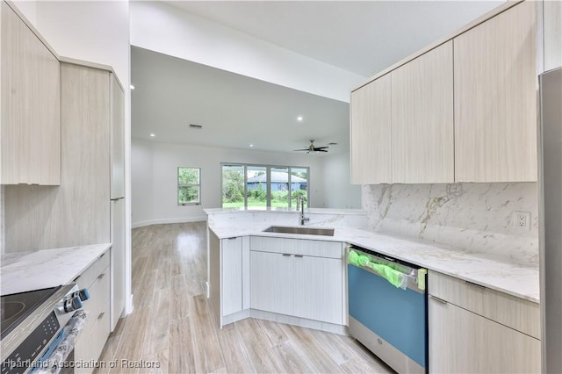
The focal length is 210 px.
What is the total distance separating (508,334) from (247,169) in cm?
840

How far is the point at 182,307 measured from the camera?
238 centimetres

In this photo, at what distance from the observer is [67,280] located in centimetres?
110

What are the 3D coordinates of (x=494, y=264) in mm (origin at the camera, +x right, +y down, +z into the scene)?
(1358, 494, 1334)

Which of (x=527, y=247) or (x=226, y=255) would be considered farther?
(x=226, y=255)

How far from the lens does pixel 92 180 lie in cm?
172

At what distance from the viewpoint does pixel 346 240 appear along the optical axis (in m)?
1.87

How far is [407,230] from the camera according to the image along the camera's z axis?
2102mm

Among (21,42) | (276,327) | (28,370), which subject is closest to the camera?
(28,370)

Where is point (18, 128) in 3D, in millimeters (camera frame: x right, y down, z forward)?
(-1559, -347, 1249)

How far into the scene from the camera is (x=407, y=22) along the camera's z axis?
2443 mm

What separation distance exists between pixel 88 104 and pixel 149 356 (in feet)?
6.89

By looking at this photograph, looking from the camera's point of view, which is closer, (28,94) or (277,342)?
(28,94)

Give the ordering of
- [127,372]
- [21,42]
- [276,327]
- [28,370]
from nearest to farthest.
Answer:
[28,370], [21,42], [127,372], [276,327]

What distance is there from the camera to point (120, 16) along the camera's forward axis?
7.02 ft

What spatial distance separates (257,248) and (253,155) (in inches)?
284

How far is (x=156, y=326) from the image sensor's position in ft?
6.75

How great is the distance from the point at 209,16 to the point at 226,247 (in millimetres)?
2584

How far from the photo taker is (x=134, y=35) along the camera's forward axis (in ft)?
7.21

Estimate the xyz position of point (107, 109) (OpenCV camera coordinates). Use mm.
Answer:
(-1457, -653, 1765)

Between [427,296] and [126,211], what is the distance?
9.15 feet

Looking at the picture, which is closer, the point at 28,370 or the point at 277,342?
the point at 28,370

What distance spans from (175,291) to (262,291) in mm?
1398
